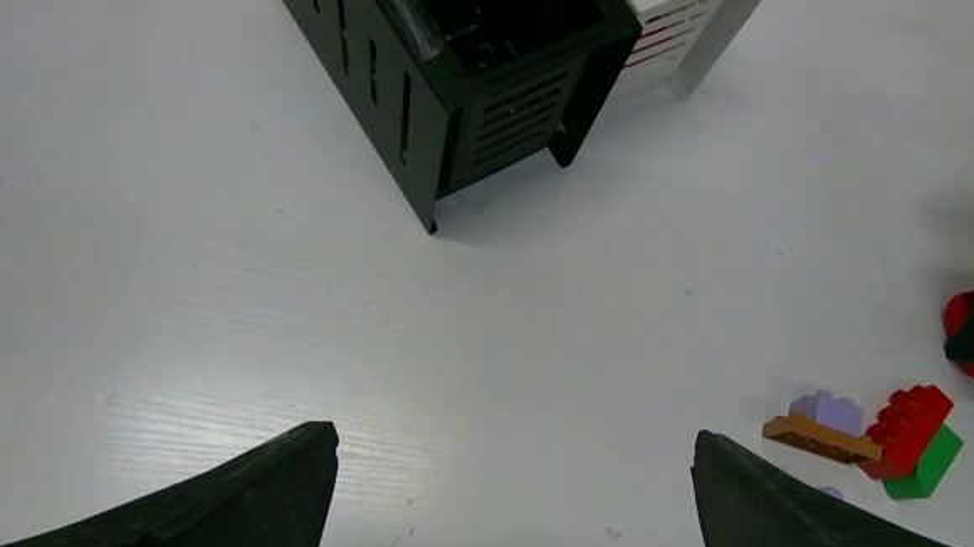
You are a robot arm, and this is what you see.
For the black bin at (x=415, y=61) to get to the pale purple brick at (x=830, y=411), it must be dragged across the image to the right.
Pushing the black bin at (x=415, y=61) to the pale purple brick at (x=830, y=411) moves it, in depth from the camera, farther
